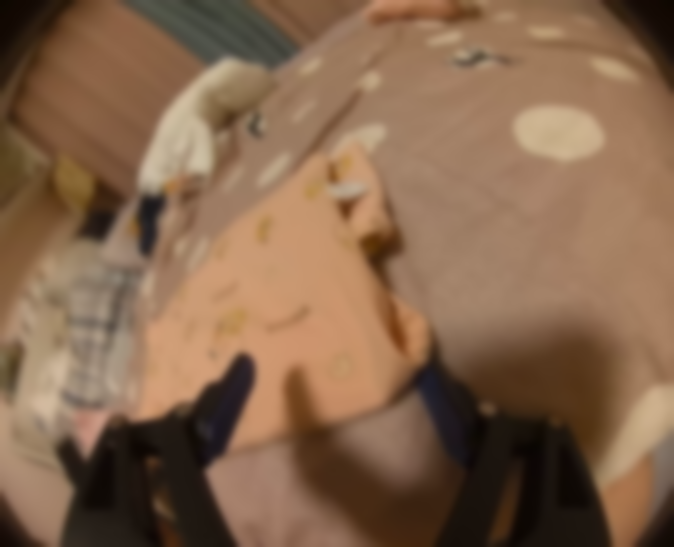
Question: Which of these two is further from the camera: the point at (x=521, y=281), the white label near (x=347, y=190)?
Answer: The white label near (x=347, y=190) is more distant.

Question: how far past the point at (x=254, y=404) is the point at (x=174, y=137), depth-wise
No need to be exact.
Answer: Approximately 36 cm.

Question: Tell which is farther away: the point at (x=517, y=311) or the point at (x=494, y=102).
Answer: The point at (x=494, y=102) is the farther one.

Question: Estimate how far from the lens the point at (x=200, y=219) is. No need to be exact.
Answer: Maybe 49 cm.

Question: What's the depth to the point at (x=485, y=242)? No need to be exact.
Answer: That's 11 cm.

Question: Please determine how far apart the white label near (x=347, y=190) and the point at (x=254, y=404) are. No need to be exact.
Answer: Looks like 14 cm.

